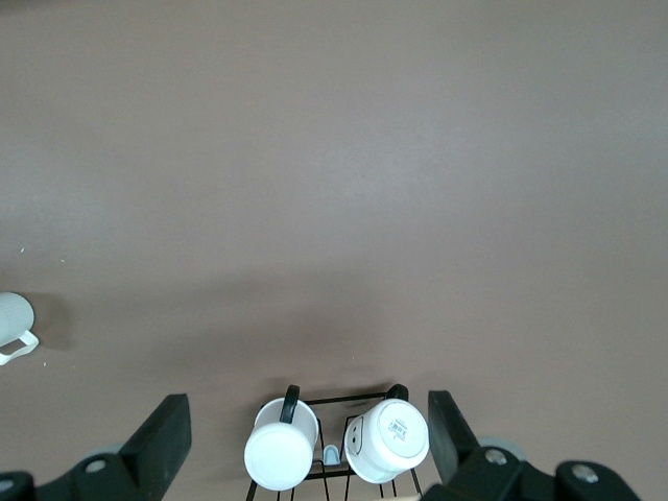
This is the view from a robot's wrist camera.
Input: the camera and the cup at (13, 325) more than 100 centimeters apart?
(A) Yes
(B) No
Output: B
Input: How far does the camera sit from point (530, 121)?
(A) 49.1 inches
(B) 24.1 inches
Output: B
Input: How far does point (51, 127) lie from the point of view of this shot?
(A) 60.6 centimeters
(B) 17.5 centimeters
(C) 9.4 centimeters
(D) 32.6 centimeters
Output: A
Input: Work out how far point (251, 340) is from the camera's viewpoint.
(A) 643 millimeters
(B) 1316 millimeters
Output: A
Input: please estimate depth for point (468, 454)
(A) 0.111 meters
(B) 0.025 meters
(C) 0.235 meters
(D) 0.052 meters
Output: A
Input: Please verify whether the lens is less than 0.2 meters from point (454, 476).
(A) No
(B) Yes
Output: B
